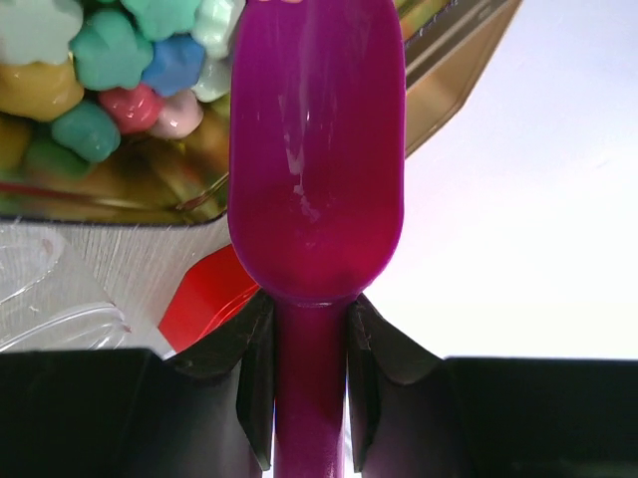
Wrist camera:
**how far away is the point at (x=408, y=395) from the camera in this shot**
About 0.049 m from the camera.

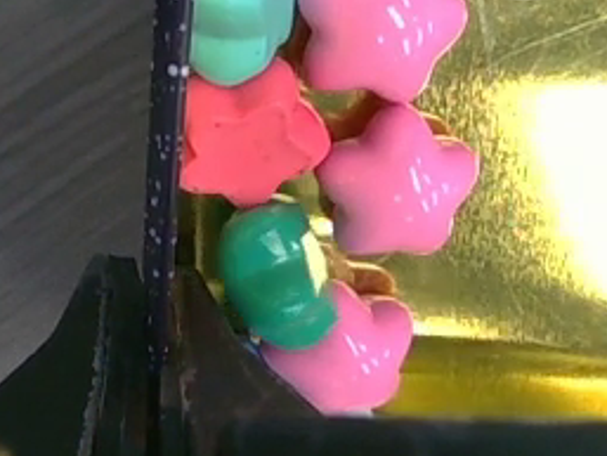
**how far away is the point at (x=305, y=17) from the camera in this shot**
About 0.143 m from the camera.

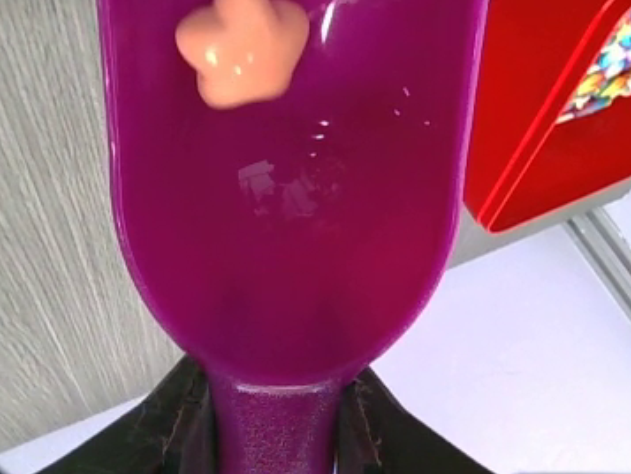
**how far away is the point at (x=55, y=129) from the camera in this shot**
About 0.250 m from the camera.

